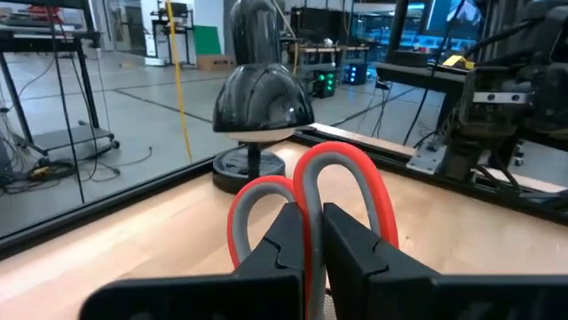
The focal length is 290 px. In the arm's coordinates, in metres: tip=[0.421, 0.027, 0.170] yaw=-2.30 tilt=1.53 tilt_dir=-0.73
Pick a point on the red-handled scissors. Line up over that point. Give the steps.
Red-handled scissors: pixel (311, 191)
Spot straight below the gripper: (312, 213)
Error right in the image ≈ -0.002 m
Error up in the image ≈ -0.003 m
Image right, in the arm's axes = (cos(yaw), sin(yaw)) = (cos(-2.30), sin(-2.30)) = (-0.666, -0.746)
Image up, in the arm's axes = (-sin(yaw), cos(yaw)) = (0.746, -0.666)
Move = error right · image right + error up · image up = -0.002 · (-0.666, -0.746) + (-0.003) · (0.746, -0.666) = (-0.001, 0.003) m
Goal = tip + move = (0.421, 0.027) + (-0.001, 0.003) = (0.420, 0.030) m
Length of the move = √((-0.001)² + 0.003²) = 0.003 m
Lined up already (within 0.02 m)? 0.003 < 0.02, so yes
